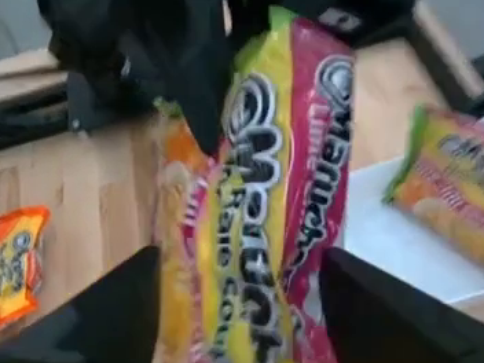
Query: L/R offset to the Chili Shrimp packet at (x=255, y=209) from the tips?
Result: 0.3 cm right
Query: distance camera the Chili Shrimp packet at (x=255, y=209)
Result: around 11.5 cm
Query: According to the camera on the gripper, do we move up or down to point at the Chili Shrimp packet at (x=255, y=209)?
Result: up
